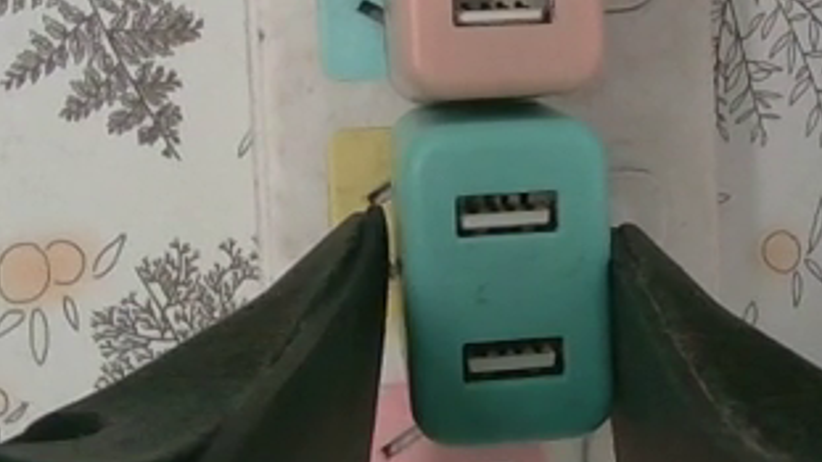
[request] What should the robot do to move the teal plug at (498, 289) to where the white socket strip at (670, 11) is? Give the distances along the camera's left/right, up/down and forward/back.
[reply] right 2.9 centimetres; up 3.8 centimetres; forward 5.0 centimetres
[request] From what you can see, is the teal plug narrow enough to fit between fingers opened to 3.7 centimetres? Return a boolean.
[reply] true
